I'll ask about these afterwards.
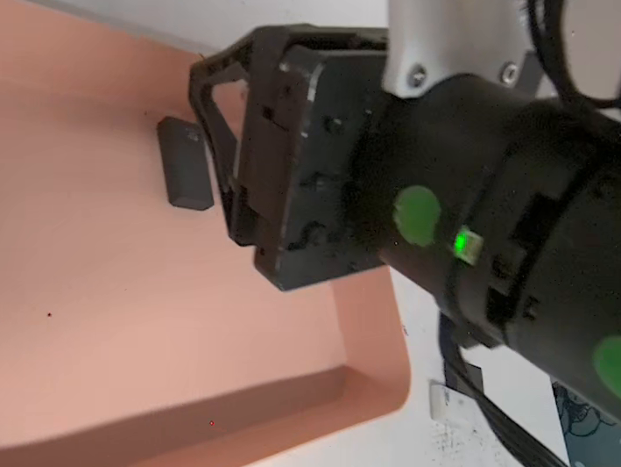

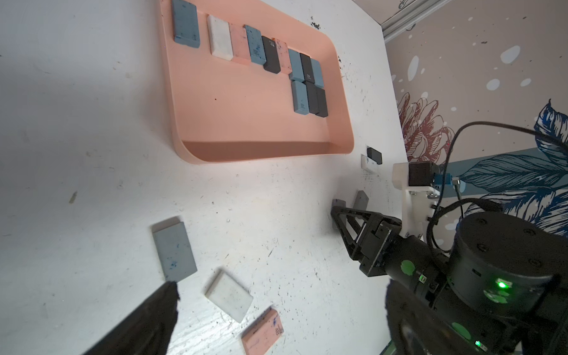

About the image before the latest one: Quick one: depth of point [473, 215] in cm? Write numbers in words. Fifteen centimetres.
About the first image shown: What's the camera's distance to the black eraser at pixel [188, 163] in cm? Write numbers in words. Thirty-one centimetres.
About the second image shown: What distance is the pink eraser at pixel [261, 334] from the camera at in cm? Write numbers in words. Twenty-three centimetres.
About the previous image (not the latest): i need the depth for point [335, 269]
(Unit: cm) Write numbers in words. Nineteen centimetres.
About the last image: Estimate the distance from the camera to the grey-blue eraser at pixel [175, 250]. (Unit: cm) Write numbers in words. Nineteen centimetres.
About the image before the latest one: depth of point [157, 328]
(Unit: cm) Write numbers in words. Twenty-eight centimetres.
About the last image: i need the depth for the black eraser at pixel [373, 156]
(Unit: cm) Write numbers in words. Forty-five centimetres.
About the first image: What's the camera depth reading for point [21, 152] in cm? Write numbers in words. Twenty-five centimetres.
